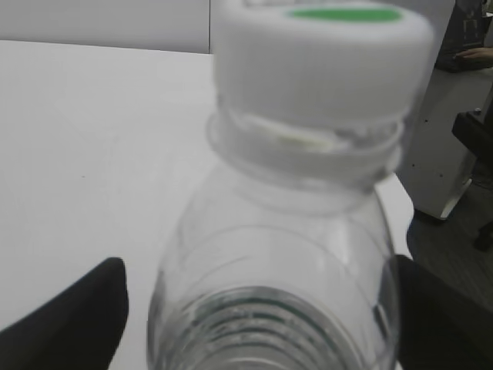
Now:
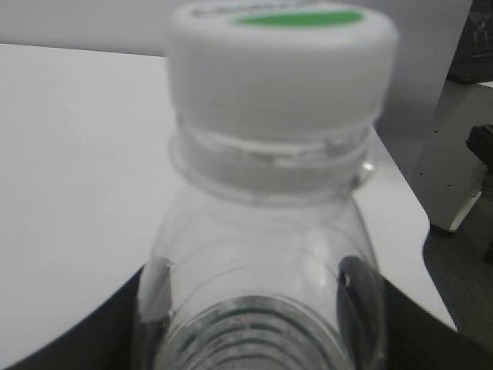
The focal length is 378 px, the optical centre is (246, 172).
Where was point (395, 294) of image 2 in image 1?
on the gripper
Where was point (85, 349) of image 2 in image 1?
on the gripper
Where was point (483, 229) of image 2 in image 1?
[473, 216]
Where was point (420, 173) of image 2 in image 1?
[412, 162]
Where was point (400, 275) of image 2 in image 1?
hidden
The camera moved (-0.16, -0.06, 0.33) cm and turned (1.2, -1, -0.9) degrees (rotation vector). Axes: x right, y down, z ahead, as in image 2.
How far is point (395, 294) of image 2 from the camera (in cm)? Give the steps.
Match in image 1: it moves with the camera, so can't triangulate
Depth ≈ 9.2 cm
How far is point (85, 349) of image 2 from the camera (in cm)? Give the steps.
Match in image 1: it moves with the camera, so can't triangulate
Depth ≈ 7.2 cm
